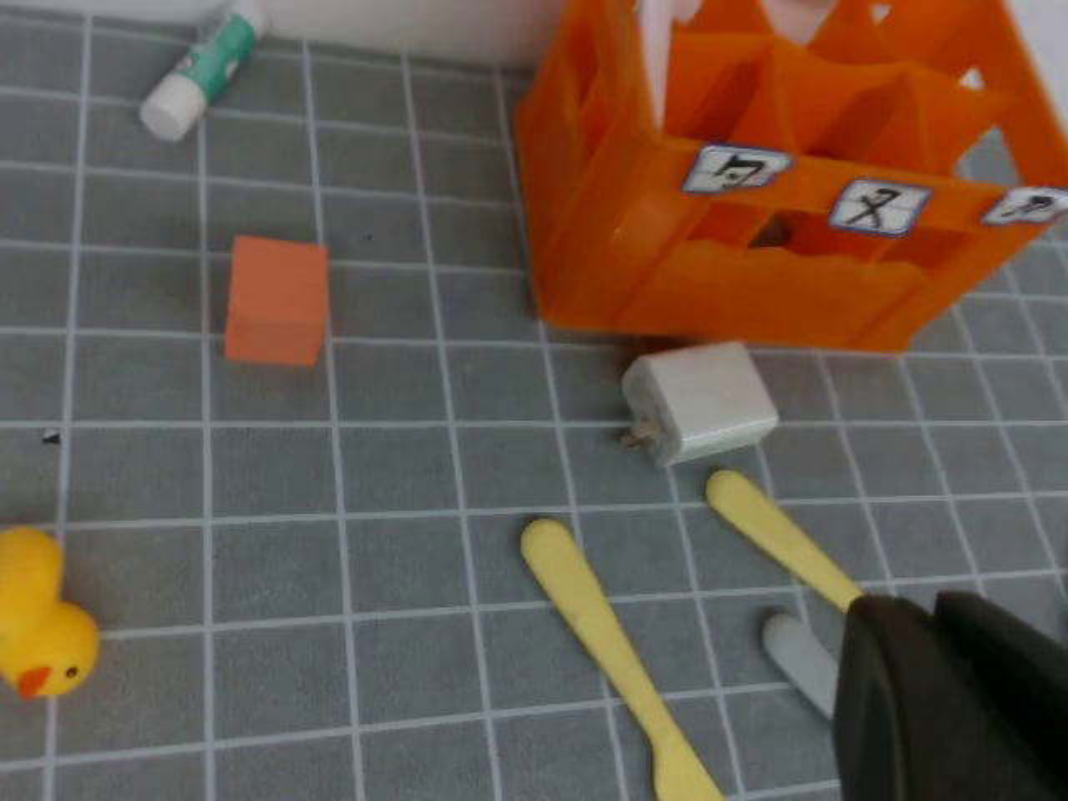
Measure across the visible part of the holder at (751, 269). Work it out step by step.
Actual span ≈ 14.6 cm
Edges: (791, 42), (791, 346)
Span in pixels = 346 - 42 = 304 px
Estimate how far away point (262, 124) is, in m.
0.469
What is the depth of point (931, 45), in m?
0.508
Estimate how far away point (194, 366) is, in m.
0.402
